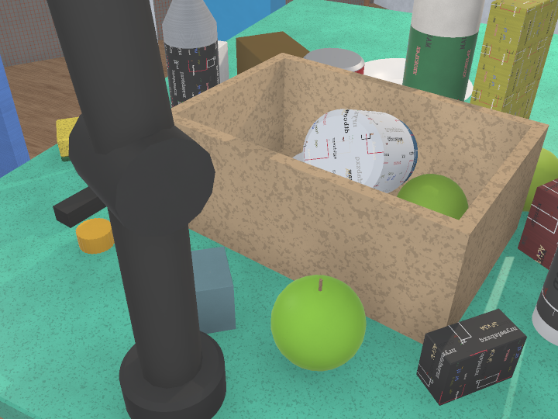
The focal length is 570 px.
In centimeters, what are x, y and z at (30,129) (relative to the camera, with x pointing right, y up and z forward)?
(-115.9, 37.1, 267.5)

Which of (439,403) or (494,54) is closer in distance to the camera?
(439,403)

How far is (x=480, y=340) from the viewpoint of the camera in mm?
408

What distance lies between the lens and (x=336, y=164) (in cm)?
50.6

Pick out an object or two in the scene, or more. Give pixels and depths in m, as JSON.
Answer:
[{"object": "block", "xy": [77, 207], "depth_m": 0.586}, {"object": "jar", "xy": [363, 147], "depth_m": 0.490}, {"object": "bottle", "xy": [190, 41], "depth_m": 0.681}, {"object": "box", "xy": [516, 50], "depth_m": 0.594}]

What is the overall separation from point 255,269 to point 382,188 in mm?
140

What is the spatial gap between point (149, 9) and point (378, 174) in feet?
0.912

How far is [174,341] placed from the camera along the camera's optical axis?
0.364m

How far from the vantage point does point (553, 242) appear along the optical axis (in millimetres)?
524

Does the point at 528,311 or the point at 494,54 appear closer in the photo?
the point at 528,311

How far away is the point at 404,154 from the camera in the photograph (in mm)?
523

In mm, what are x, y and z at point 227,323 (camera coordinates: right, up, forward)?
(-42, -93, 471)

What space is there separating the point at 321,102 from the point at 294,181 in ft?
0.692

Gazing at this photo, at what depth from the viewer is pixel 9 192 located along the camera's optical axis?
2.097ft

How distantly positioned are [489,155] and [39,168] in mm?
504

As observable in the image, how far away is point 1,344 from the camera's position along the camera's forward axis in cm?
46.4

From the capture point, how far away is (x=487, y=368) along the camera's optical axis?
1.360 feet
